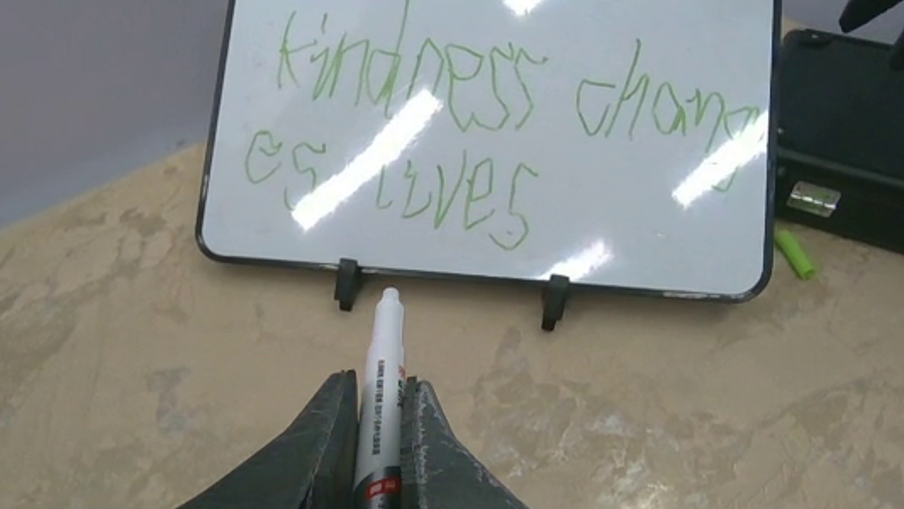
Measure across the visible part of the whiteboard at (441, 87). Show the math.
Actual span ≈ 40.9 cm
Edge pixels: (220, 81), (771, 98)
Apparent span = √((771 − 220)² + (98 − 81)²) = 551 px
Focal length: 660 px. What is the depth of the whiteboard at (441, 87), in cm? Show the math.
Depth = focal length × actual span / apparent span = 660 × 40.9 / 551 = 49.0 cm
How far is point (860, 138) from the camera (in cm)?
49.7
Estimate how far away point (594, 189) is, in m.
0.463
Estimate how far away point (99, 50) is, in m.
0.579
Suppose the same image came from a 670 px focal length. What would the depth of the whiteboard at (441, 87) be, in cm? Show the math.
Depth = focal length × actual span / apparent span = 670 × 40.9 / 551 = 49.7 cm
